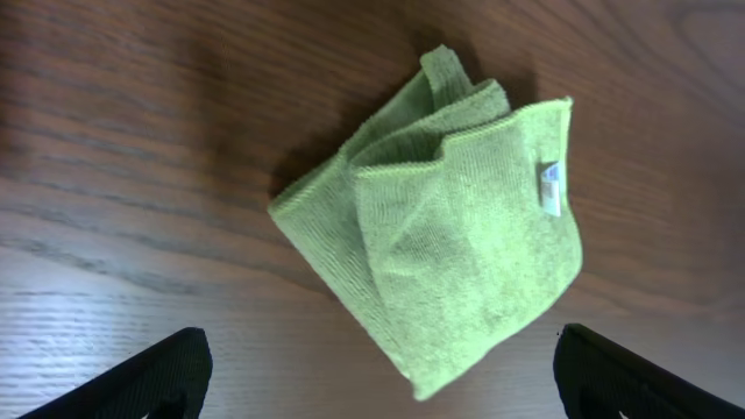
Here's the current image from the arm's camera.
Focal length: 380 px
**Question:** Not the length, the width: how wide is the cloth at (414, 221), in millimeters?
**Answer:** approx. 158 millimeters

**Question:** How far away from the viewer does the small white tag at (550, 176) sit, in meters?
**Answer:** approx. 0.207 meters

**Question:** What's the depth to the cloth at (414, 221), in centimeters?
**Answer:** approx. 18.1 centimeters

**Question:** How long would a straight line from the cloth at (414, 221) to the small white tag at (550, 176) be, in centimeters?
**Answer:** approx. 8.5 centimeters

